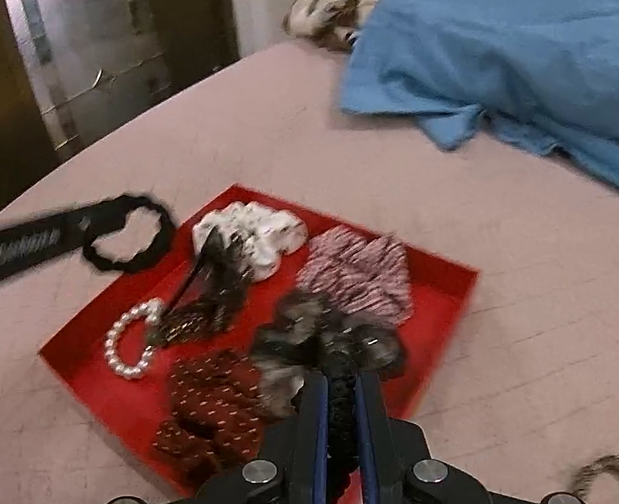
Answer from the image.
What is the distance between the camera and pixel 126,399, in inches? Just the number.
Answer: 10.8
Tell which is farther away: pixel 72,353 or pixel 303,95.
Answer: pixel 303,95
Does pixel 444,263 appear deeper in the image than pixel 556,112? (yes/no)
Answer: no
